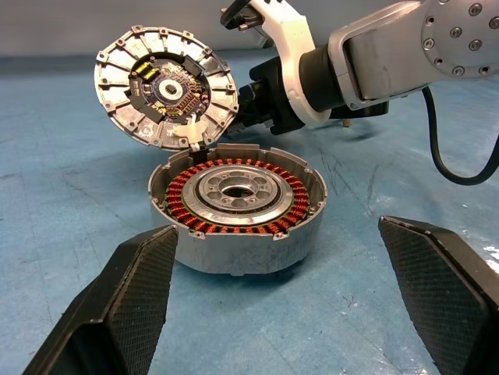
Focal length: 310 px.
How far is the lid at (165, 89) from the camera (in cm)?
18.8
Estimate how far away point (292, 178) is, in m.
0.190
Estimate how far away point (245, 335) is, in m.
0.133
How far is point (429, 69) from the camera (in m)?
0.175
